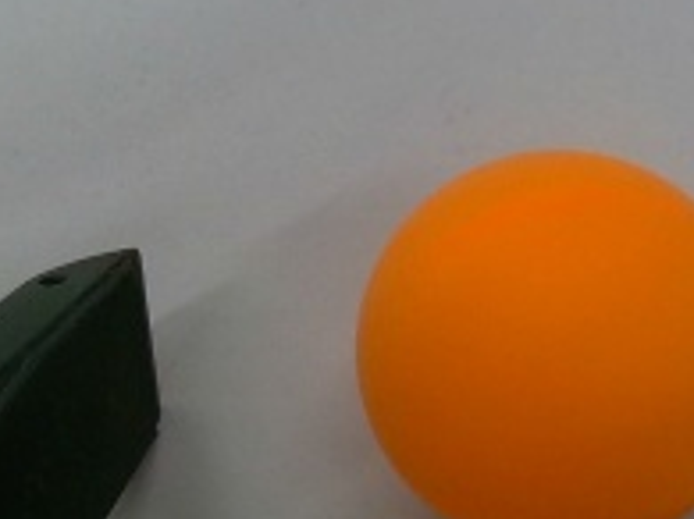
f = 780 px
distance camera to point (5,83) (millimeters) = 125
camera range to point (560,485) (millimeters) = 68
real distance point (147,197) to point (635,215) (millimeters) = 72
point (635,215) depth from viewpoint (millimeters) = 67
point (48,367) vs point (290,392) closest = point (48,367)
more distant of point (5,463) / point (147,197) = point (147,197)
